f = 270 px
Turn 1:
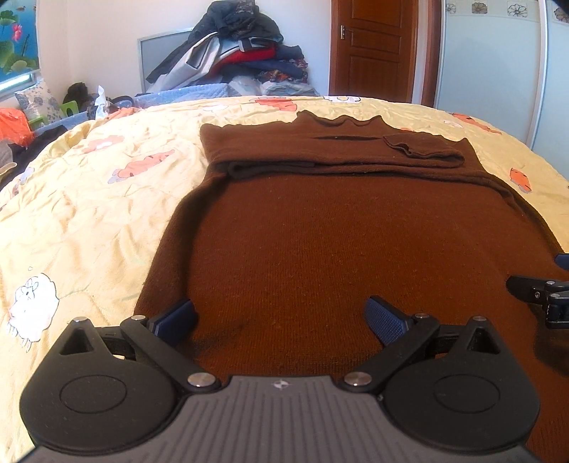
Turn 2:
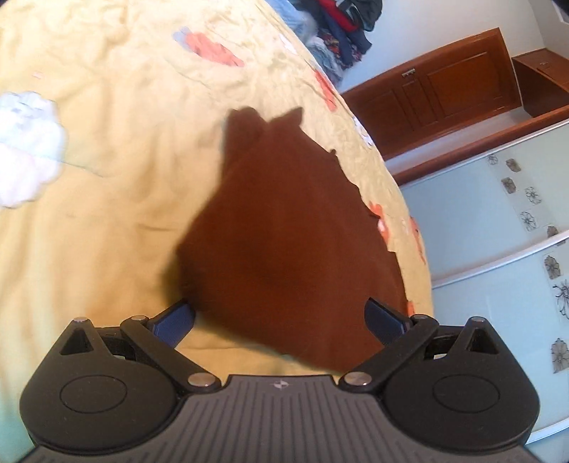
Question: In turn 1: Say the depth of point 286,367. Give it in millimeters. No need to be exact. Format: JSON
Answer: {"answer_mm": 116}

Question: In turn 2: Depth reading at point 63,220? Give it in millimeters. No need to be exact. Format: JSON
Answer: {"answer_mm": 100}

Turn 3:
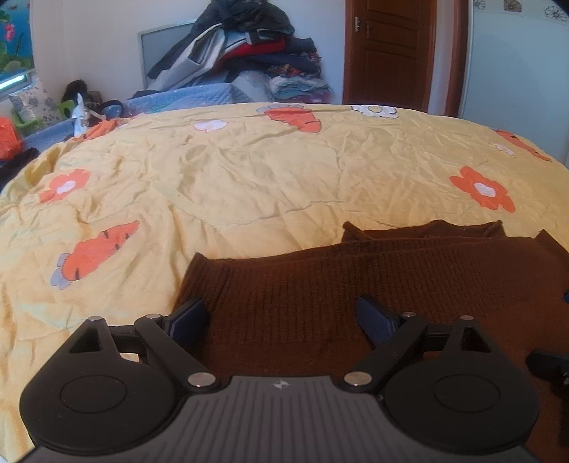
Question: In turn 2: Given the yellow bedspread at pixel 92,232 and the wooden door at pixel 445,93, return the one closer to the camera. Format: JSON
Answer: {"answer": "yellow bedspread"}

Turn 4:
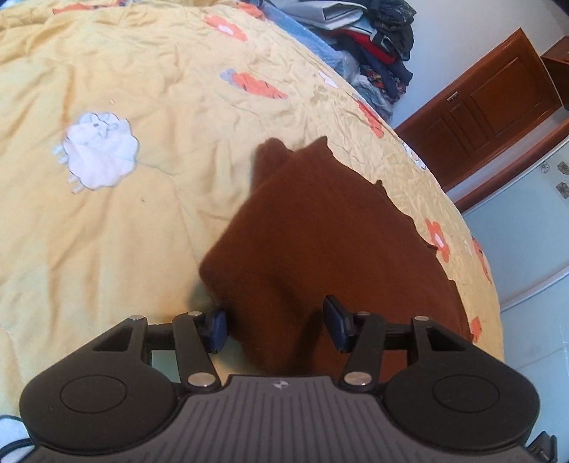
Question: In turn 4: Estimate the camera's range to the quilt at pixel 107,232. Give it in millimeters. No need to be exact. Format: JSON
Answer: {"answer_mm": 138}

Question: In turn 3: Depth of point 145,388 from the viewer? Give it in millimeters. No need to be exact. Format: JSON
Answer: {"answer_mm": 52}

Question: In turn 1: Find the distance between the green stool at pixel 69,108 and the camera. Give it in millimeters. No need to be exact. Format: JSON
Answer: {"answer_mm": 1653}

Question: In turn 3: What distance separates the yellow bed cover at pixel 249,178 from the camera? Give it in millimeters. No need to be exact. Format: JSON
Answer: {"answer_mm": 271}

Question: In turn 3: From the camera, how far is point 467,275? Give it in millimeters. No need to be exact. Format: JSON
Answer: {"answer_mm": 145}

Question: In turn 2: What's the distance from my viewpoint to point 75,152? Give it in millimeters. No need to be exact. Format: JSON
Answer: {"answer_mm": 111}

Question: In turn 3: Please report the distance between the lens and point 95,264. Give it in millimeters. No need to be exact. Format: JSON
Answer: {"answer_mm": 179}

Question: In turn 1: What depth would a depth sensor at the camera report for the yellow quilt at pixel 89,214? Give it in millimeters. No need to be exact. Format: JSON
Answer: {"answer_mm": 224}

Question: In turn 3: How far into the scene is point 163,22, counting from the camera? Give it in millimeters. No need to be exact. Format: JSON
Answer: {"answer_mm": 1534}

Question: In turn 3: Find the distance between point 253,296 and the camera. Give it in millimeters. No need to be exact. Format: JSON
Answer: {"answer_mm": 148}

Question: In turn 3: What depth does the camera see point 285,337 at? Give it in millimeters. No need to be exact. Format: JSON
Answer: {"answer_mm": 129}

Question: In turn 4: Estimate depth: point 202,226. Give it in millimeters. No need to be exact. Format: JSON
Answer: {"answer_mm": 184}

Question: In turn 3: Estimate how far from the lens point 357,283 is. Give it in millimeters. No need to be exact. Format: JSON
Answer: {"answer_mm": 149}

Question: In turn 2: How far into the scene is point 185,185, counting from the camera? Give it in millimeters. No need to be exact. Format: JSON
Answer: {"answer_mm": 173}

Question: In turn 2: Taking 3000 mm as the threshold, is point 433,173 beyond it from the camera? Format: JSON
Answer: {"answer": false}

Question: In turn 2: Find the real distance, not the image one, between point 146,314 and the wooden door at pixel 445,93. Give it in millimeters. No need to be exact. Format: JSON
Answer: {"answer_mm": 2848}

